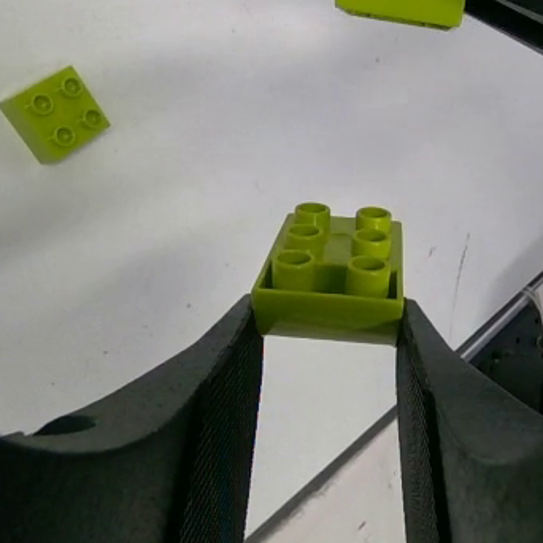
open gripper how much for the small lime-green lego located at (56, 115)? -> 36 millimeters
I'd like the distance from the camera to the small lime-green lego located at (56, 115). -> 271 millimeters
